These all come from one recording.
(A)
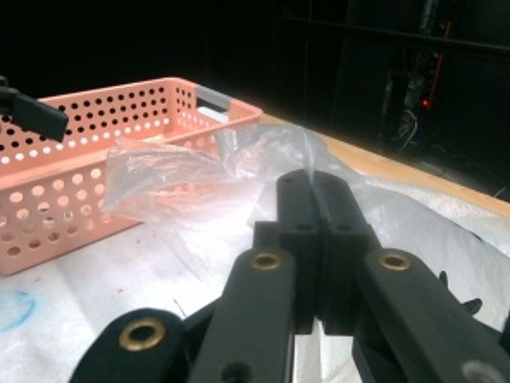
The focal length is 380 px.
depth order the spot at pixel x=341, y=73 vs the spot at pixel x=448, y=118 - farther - the spot at pixel x=448, y=118
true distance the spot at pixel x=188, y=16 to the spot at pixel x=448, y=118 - 1.3 metres
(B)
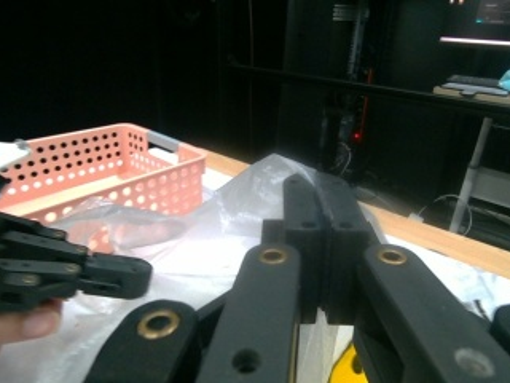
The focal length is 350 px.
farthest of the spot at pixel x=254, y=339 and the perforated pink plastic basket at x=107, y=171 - the perforated pink plastic basket at x=107, y=171
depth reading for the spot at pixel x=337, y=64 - 1.9 metres
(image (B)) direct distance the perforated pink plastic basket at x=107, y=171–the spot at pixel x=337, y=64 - 1.7 metres
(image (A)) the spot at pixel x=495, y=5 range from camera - 1.6 metres
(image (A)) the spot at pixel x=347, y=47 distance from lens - 1.4 metres
